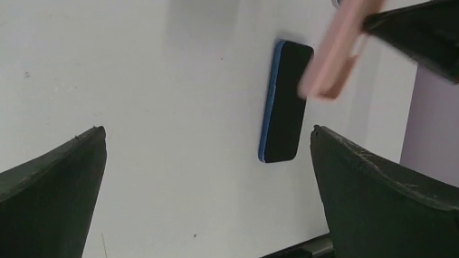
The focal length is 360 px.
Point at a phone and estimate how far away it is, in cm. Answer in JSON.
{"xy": [284, 110], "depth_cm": 42.5}
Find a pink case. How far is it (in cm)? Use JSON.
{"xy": [327, 74], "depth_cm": 25.2}
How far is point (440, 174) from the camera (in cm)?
73.8
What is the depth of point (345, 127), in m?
0.555
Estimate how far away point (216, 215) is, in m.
0.379
